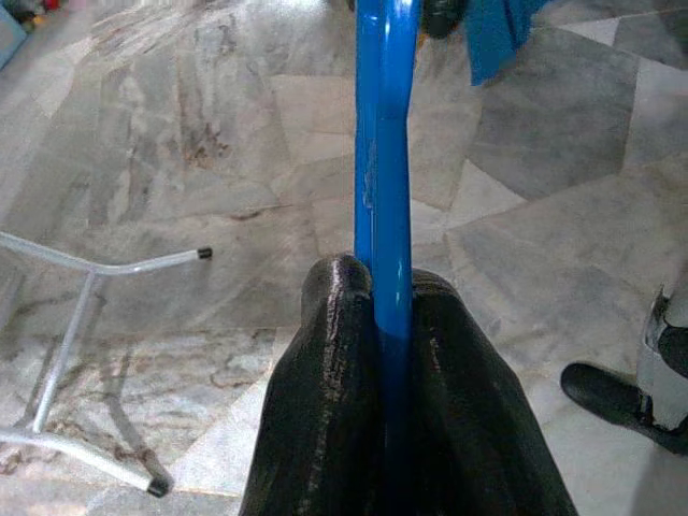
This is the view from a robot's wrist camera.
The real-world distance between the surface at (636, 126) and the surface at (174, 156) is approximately 112.1 cm.
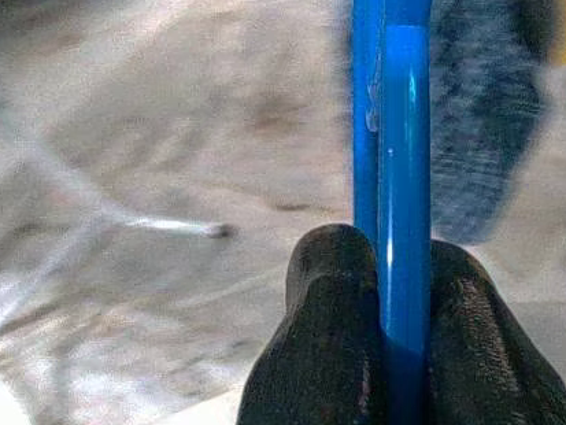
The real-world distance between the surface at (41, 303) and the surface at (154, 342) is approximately 29.3 cm.
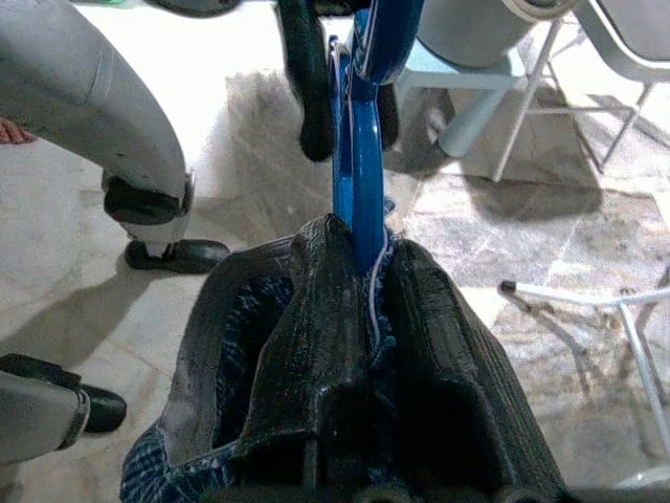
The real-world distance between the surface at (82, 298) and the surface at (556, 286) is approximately 103.4 cm.
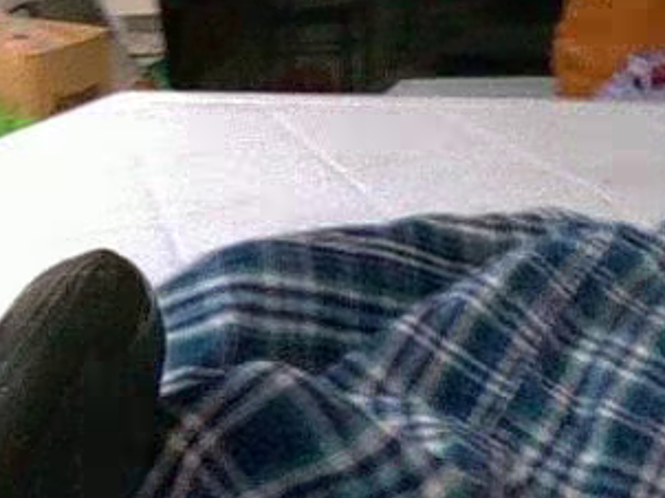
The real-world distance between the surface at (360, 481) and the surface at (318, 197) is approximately 40.8 cm.
